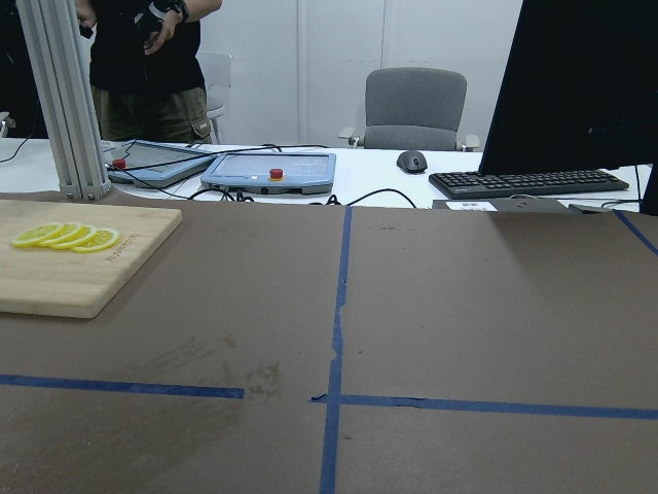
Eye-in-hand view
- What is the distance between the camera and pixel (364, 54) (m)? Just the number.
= 2.427
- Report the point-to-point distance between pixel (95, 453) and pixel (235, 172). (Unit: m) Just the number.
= 0.827
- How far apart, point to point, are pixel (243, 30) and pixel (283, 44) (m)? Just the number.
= 0.212
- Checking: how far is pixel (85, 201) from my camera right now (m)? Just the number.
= 0.708
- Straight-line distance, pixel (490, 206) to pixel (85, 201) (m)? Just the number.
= 0.658
